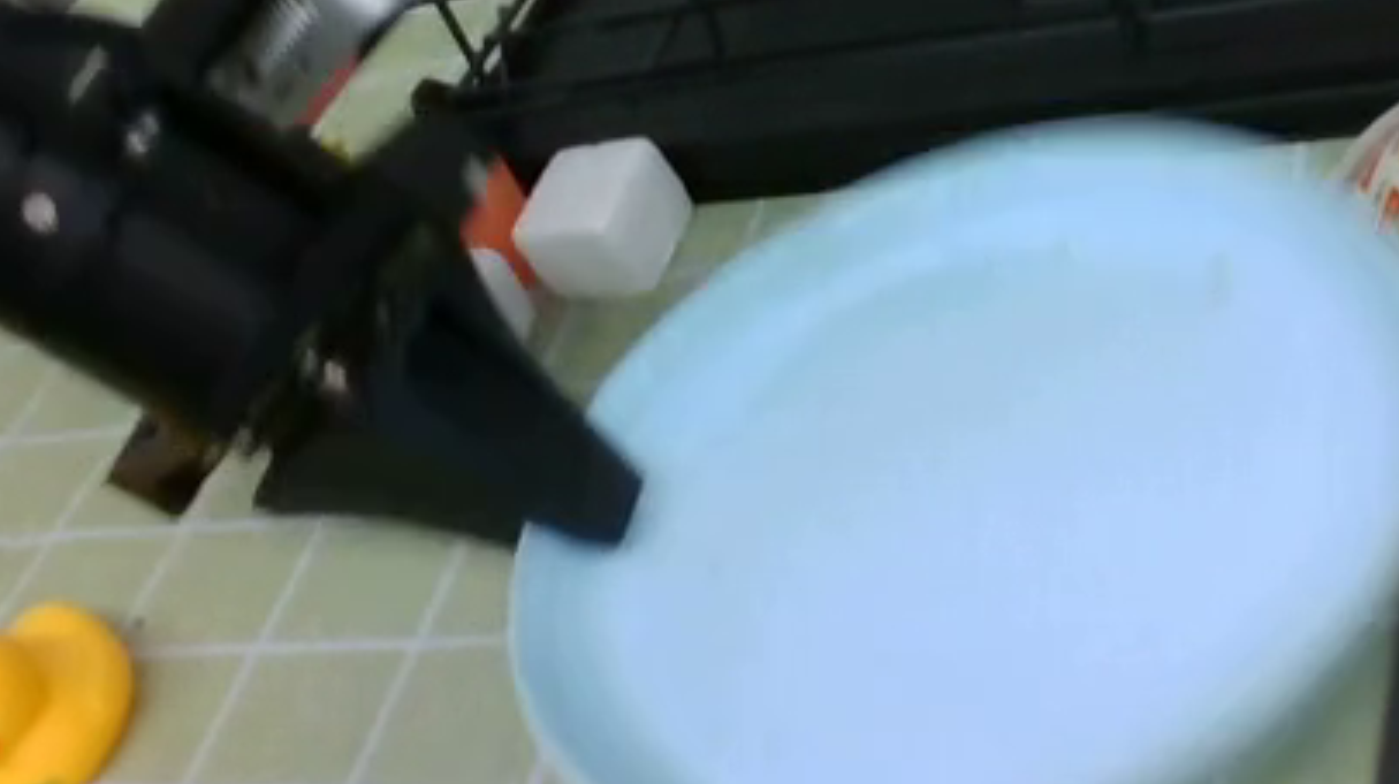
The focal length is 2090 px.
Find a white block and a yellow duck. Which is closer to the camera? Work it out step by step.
White block: at (606, 219), depth ≈ 53.5 cm
Yellow duck: at (29, 702), depth ≈ 48.5 cm
Comparison: 48.5 < 53.5
Closer to the camera: yellow duck
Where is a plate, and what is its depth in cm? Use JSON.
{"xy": [1041, 454], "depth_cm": 41.2}
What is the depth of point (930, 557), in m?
0.40
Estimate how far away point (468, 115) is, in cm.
58.6
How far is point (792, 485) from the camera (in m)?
0.44
